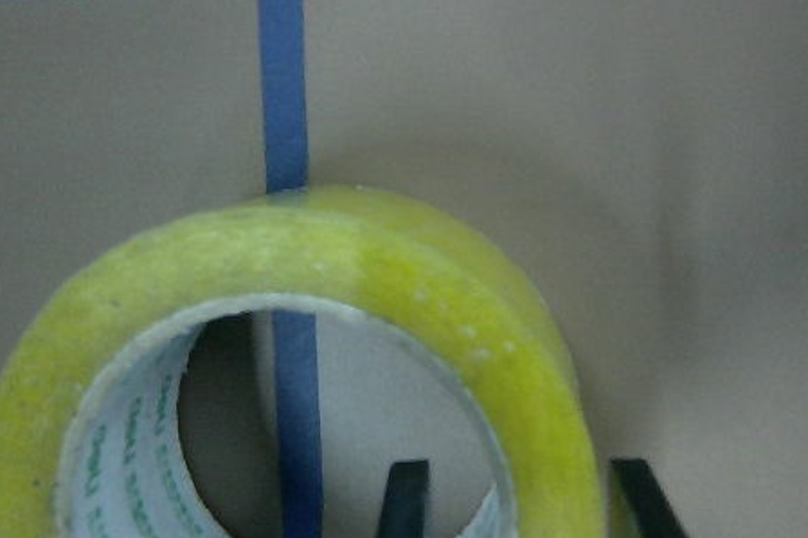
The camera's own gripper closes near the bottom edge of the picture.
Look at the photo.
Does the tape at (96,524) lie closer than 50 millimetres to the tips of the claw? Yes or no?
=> no
